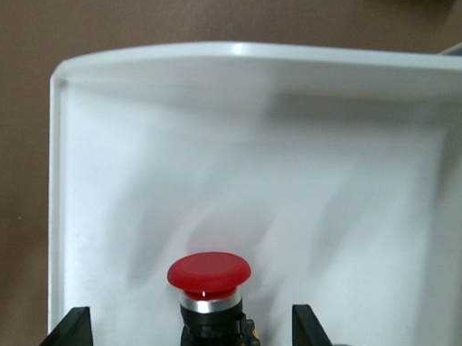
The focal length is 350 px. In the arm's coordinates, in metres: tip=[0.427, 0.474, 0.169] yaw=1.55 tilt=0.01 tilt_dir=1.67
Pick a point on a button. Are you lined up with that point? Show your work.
Button: pixel (210, 276)
Spot straight below the gripper: (191, 310)
Error right in the image ≈ 0.010 m
Error up in the image ≈ 0.017 m
Image right, in the arm's axes = (cos(yaw), sin(yaw)) = (cos(1.55), sin(1.55)) = (0.021, 1.000)
Image up, in the arm's axes = (-sin(yaw), cos(yaw)) = (-1.000, 0.021)
Move = error right · image right + error up · image up = 0.010 · (0.021, 1.000) + 0.017 · (-1.000, 0.021) = (-0.017, 0.010) m
Goal = tip + move = (0.427, 0.474) + (-0.017, 0.010) = (0.410, 0.484) m
Distance to move = √((-0.017)² + 0.010²) = 0.01972 m
Lined up (within 0.02 m)? 0.01972 < 0.02, so yes
